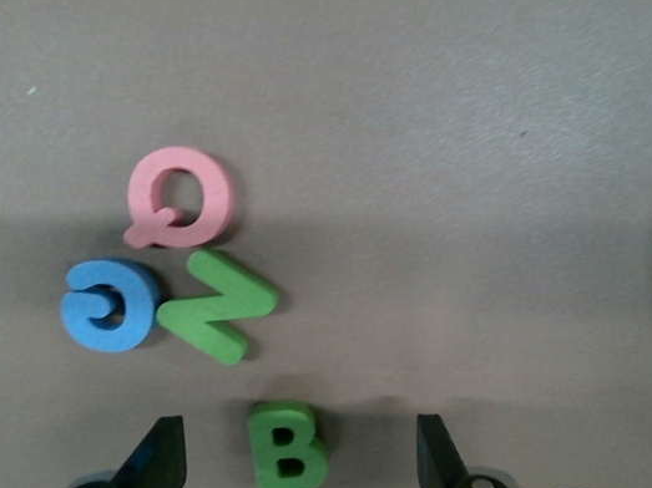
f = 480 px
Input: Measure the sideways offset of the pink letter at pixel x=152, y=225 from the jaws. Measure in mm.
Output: left 47 mm
